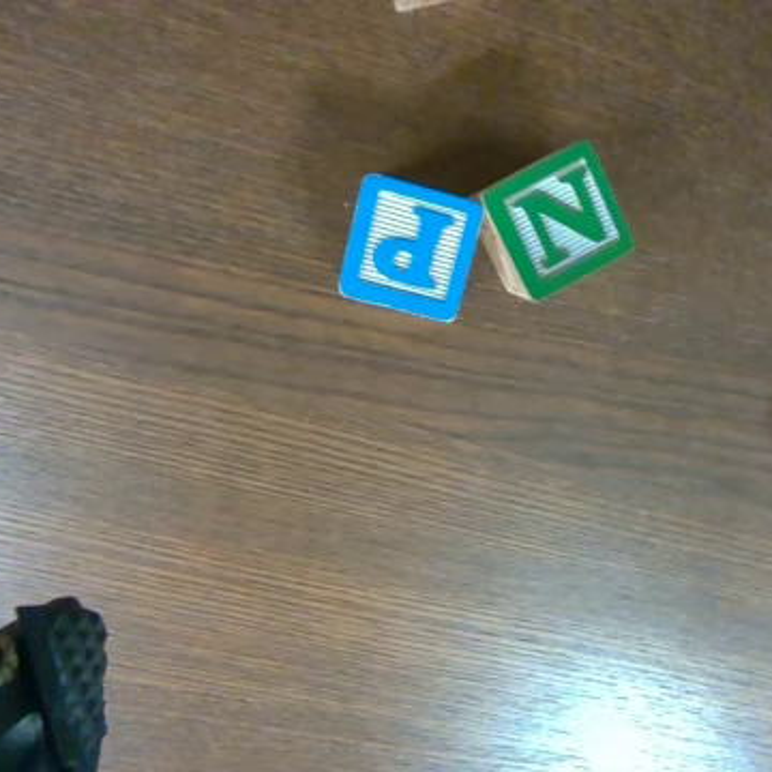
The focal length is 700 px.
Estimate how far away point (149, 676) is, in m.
0.22
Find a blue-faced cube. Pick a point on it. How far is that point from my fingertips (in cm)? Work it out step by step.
Where the fingertips would meet: at (440, 633), depth ≈ 9.5 cm
Blue-faced cube: at (414, 228), depth ≈ 16.9 cm
Forward = object depth − fingertip depth = 16.9 − 9.5 = 7.4 cm
Right of the fingertips ≈ -0.7 cm
Down from the fingertips ≈ -7.2 cm
Total distance = √(forward² + right² + down²) = √(7.4² + (-0.7)² + (-7.2)²) = 10.3 cm
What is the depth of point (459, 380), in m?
0.21
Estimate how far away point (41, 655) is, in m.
0.08
